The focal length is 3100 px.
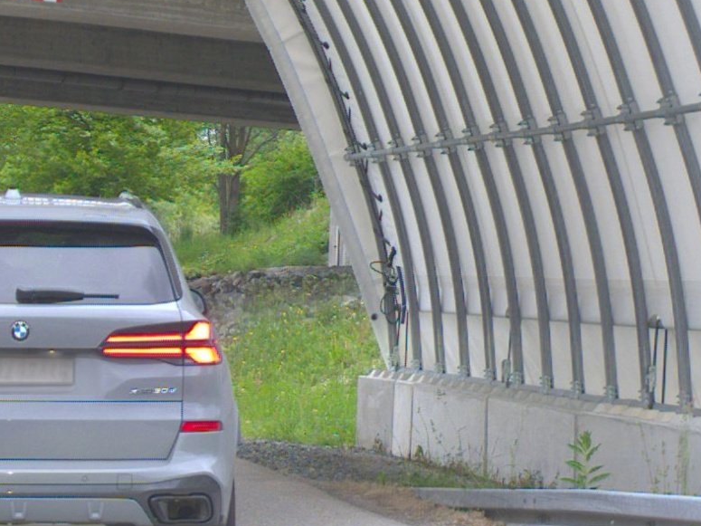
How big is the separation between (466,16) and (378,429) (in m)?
6.03

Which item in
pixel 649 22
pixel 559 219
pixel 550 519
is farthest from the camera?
pixel 559 219

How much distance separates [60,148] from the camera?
66454 mm

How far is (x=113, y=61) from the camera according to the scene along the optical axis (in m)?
46.6

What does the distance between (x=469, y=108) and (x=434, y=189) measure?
70.1 inches

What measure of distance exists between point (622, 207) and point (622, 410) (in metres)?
1.30

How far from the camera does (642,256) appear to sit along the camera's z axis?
787 inches

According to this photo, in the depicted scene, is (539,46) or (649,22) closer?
(649,22)

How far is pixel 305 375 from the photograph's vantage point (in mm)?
33061

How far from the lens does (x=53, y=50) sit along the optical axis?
45.9m

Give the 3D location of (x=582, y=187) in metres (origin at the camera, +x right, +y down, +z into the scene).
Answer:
(1.55, -0.50, 20.78)

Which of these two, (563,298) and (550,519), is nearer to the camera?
(550,519)

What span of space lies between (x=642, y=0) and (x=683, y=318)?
7.04ft

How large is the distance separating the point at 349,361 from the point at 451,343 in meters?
7.21

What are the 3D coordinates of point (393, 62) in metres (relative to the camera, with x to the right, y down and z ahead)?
(0.33, -1.55, 24.20)

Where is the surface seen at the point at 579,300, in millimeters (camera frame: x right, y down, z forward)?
(1585, 256, 21528)

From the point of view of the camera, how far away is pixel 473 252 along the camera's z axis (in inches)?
942

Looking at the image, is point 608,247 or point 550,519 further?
point 608,247

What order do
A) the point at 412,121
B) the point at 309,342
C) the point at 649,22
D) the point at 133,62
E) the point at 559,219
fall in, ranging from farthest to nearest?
the point at 133,62
the point at 309,342
the point at 412,121
the point at 559,219
the point at 649,22

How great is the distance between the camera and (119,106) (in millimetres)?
53956

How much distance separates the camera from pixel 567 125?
20734 millimetres

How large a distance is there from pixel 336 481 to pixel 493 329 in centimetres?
245

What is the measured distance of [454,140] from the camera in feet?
77.2
